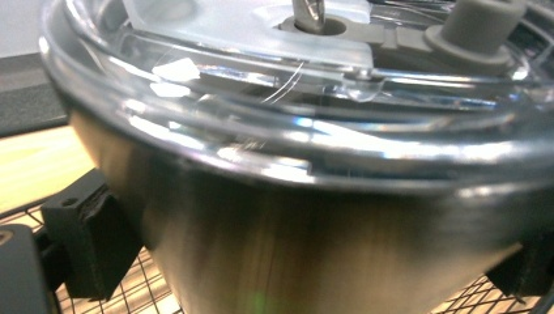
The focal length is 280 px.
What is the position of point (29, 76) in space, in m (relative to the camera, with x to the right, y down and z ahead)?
(-1.121, -0.365, 1.274)

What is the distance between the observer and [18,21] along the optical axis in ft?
3.865

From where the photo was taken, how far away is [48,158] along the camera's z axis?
23.6 centimetres

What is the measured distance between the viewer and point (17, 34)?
1.219 m

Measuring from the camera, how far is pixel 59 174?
0.226 meters

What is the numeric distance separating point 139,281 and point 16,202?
11.9 cm

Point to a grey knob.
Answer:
(480,22)

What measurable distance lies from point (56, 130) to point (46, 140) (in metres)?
0.014

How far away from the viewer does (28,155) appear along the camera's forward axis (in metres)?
0.237

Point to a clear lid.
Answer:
(294, 79)

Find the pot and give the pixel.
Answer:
(314, 229)

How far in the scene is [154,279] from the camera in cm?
17.9

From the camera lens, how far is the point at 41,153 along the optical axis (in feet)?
0.782

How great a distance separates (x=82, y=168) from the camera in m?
0.231

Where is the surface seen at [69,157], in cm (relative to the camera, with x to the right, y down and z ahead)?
(-17.5, 0.0, 23.8)
